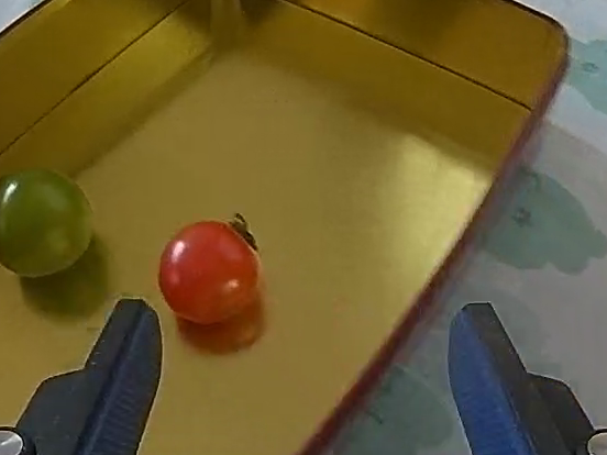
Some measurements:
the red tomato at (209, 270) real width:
0.03 m.
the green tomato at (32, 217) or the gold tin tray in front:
The green tomato.
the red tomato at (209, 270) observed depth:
0.20 m.
